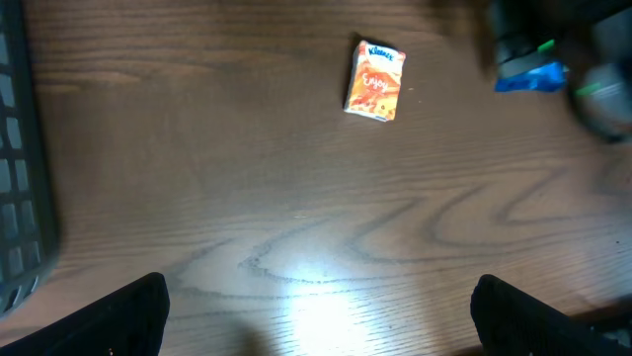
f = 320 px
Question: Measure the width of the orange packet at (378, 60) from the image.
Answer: My estimate is 5.3 cm.

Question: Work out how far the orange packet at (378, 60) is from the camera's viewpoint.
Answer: That's 33.6 cm.

